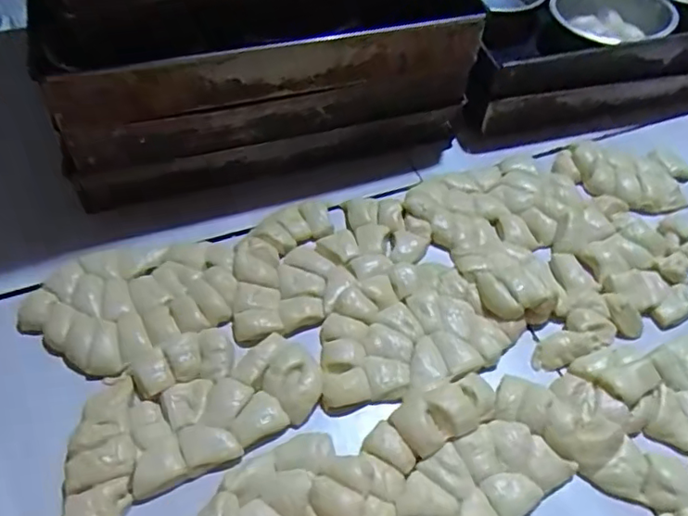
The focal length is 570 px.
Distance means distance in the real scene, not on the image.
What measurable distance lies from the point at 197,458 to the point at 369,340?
0.18m

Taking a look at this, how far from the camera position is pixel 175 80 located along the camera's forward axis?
1.690ft

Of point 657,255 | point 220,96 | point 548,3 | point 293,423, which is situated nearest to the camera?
point 293,423

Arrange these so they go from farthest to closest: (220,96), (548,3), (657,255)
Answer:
(548,3) > (657,255) > (220,96)

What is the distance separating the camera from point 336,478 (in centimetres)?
44.0

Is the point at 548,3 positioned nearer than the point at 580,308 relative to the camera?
No

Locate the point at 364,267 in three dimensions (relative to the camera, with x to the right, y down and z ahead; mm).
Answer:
(21, 9, 578)

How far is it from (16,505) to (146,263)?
29.7cm

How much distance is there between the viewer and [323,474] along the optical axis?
447 mm

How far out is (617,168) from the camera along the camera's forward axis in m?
0.69

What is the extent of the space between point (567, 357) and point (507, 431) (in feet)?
0.35

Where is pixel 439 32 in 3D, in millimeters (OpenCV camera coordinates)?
(98, -232, 582)

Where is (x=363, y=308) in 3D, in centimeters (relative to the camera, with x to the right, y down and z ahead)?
(1.8, 4.9, 54.0)

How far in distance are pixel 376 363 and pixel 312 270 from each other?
122 millimetres

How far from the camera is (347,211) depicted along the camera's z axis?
2.101 feet

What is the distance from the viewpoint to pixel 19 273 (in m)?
0.57

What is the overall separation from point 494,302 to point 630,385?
0.14 metres

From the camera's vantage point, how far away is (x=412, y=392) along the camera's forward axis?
1.616 feet

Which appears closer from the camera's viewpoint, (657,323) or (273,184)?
(657,323)

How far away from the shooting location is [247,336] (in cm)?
53.9

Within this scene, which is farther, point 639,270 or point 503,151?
point 503,151

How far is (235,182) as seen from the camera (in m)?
0.66

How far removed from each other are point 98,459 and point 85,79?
0.32 m
